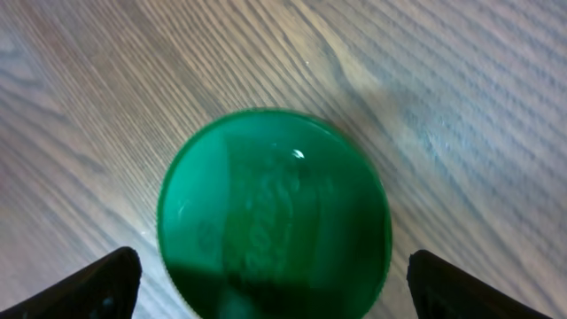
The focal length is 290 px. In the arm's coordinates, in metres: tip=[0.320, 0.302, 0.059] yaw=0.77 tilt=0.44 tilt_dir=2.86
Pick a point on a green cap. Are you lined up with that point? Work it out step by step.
Green cap: at (275, 226)
Where the gripper would land: (280, 263)
Gap right in the picture ≈ 0.003 m
Gap up in the picture ≈ 0.019 m
Picture right, in the arm's axes = (cos(yaw), sin(yaw)) = (cos(0.77), sin(0.77)) = (0.718, 0.696)
Picture up, in the arm's axes = (-sin(yaw), cos(yaw)) = (-0.696, 0.718)
Move = gap right × picture right + gap up × picture up = 0.003 × (0.718, 0.696) + 0.019 × (-0.696, 0.718) = (-0.011, 0.016) m
New position = tip + move = (0.320, 0.302) + (-0.011, 0.016) = (0.309, 0.318) m
Distance to move = √((-0.011)² + 0.016²) = 0.019 m
Lined up (within 0.02 m)? 0.019 < 0.02, so yes
